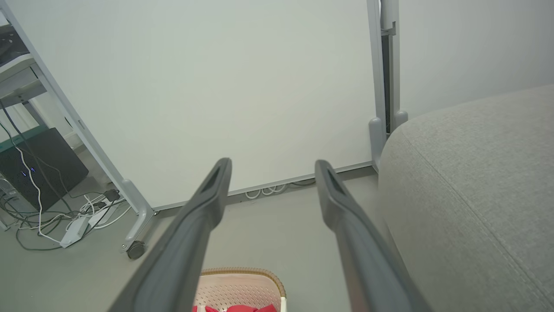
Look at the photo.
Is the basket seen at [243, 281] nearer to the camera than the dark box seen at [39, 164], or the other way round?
the basket
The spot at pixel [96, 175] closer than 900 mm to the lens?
no
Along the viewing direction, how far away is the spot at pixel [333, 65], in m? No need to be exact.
0.61 m
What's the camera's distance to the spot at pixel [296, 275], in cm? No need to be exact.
57 cm
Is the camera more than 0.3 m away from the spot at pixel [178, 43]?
yes
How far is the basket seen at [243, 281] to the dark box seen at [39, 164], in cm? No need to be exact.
173 cm
